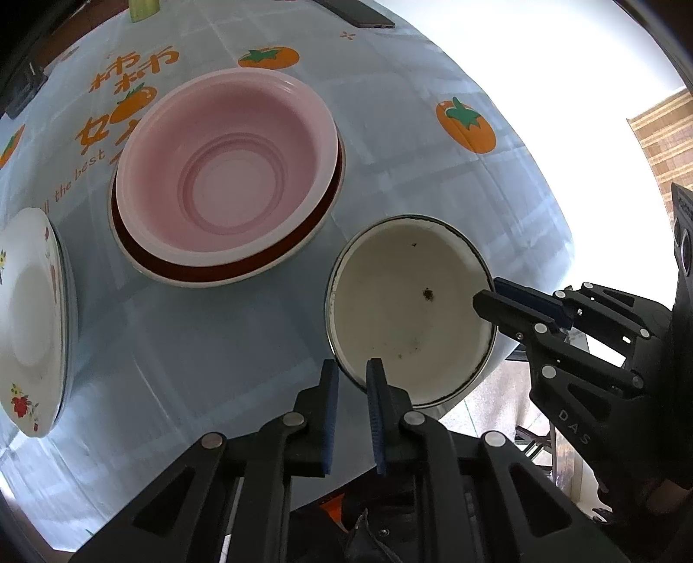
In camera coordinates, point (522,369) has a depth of 116.0 centimetres.
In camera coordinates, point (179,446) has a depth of 13.5 centimetres.
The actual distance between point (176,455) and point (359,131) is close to 28.8 centimetres.
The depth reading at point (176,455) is 13.3 centimetres.
